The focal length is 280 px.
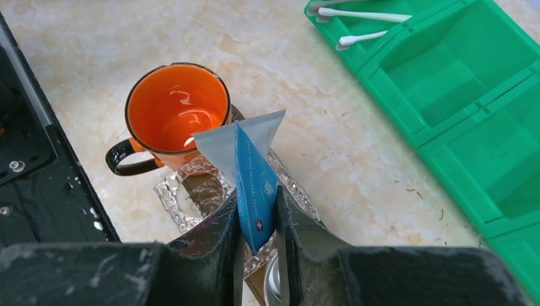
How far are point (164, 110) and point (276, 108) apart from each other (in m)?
0.144

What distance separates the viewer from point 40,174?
318mm

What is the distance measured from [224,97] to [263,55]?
17.1 centimetres

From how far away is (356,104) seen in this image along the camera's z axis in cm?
37.3

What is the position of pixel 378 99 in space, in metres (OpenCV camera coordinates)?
(0.136, -0.069, 0.344)

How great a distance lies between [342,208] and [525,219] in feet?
0.588

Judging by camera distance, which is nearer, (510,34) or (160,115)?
(160,115)

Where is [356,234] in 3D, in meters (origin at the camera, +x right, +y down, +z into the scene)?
(0.101, 0.093, 0.320)

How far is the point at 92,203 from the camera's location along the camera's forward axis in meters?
0.316

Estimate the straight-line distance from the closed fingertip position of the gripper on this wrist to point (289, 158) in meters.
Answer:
0.198

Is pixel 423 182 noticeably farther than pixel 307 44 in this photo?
No

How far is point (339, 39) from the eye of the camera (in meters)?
0.361

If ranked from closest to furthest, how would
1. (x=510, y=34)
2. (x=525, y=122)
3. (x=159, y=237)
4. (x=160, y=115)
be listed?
(x=160, y=115) < (x=159, y=237) < (x=510, y=34) < (x=525, y=122)

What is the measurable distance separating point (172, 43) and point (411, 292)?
0.426 metres

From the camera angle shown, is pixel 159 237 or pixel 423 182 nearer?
pixel 159 237

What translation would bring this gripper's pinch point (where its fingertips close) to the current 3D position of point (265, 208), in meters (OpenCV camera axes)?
(0.002, 0.002, -0.032)

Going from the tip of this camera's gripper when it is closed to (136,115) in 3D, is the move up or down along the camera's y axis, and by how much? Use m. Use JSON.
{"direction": "up", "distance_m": 0.055}

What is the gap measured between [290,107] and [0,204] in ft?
1.153

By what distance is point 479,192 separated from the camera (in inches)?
11.67

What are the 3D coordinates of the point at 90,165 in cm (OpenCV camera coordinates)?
(-21.7, 1.3, 32.9)

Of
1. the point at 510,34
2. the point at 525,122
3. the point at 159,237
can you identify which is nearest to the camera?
the point at 159,237

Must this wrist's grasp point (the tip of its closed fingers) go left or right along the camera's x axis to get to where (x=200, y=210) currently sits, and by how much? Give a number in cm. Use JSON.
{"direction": "left", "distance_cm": 5.2}

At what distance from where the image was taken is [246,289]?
291 mm

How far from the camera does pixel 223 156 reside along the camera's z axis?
0.130m

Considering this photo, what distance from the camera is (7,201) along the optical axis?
304 mm

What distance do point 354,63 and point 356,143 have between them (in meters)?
0.102

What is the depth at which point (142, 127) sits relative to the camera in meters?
0.248
